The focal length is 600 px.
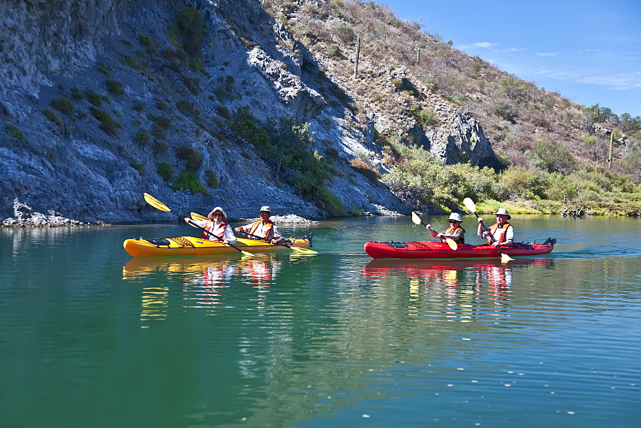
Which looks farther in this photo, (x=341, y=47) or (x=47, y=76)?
(x=341, y=47)

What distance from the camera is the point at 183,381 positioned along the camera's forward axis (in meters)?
6.71

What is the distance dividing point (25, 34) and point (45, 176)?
8555 mm

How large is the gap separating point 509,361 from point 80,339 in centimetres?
582

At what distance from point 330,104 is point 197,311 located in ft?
137

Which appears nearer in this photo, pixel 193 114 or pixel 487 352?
pixel 487 352

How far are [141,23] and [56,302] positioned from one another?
3319 centimetres

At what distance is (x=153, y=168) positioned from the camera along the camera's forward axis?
3092 centimetres

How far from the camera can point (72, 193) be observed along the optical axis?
25828 millimetres

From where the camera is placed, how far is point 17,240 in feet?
64.0

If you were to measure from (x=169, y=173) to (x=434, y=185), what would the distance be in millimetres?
22214

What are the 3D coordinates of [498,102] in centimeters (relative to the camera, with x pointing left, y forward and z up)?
(-2319, 7756, 1458)

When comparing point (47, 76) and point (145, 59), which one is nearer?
point (47, 76)

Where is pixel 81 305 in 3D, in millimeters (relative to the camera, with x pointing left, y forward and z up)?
(4259, 10586, -1625)

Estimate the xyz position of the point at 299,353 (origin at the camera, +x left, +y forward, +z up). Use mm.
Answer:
(285, 7895, -1850)

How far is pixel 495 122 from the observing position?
7356 cm

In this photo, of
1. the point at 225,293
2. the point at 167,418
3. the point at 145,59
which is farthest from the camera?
the point at 145,59

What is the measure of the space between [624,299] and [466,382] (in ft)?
23.2

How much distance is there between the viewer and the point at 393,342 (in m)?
8.47

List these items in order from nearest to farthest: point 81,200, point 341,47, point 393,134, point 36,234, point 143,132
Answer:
point 36,234 → point 81,200 → point 143,132 → point 393,134 → point 341,47

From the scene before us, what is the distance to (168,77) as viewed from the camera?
37.7 meters

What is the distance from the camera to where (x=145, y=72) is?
117 feet

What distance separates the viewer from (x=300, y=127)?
41625 mm
